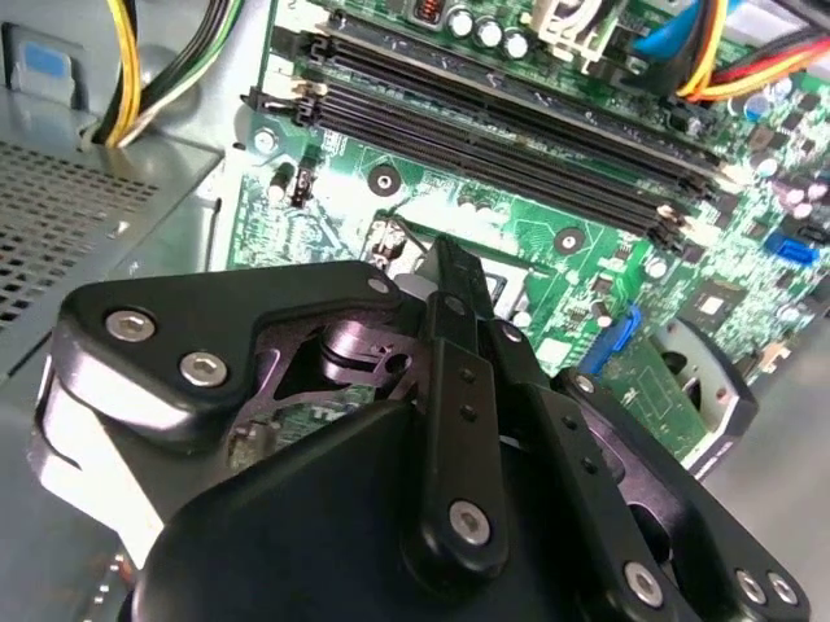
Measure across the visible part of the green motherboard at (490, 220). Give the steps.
Real span ≈ 23.4 cm
Opposite edges: (243, 174), (819, 281)
Span in the image = √((819 − 243)² + (281 − 174)²) = 586 px
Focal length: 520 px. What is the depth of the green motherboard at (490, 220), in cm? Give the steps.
Distance = focal length × real span / span in the image = 520 × 23.4 / 586 = 20.8 cm
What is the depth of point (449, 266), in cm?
14.9
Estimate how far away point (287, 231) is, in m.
0.198
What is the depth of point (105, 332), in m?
0.069
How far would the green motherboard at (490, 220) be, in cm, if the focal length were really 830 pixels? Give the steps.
Distance = focal length × real span / span in the image = 830 × 23.4 / 586 = 33.1 cm
